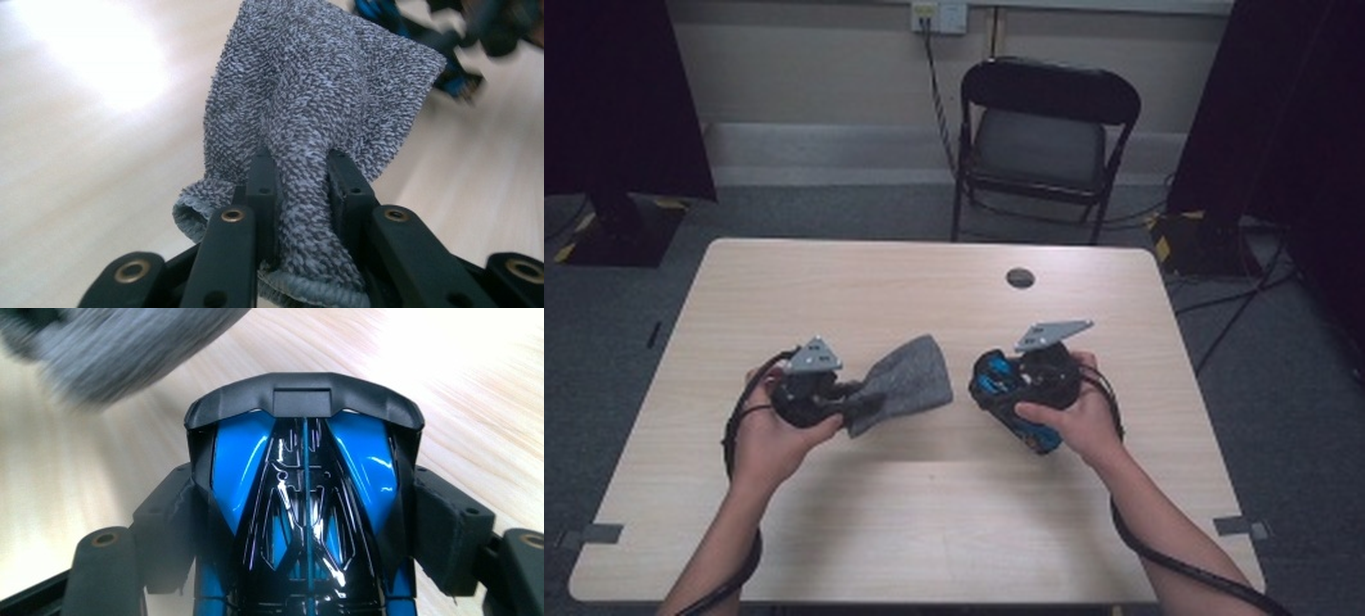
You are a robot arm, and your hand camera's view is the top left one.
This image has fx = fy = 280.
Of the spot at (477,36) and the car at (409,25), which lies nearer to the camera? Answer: spot at (477,36)
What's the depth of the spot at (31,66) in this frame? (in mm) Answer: 243
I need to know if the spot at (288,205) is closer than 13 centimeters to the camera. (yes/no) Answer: Yes
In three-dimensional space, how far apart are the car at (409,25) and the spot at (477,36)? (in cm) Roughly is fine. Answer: 6
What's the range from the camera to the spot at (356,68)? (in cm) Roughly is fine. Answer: 12
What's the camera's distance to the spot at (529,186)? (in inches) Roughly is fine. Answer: 9
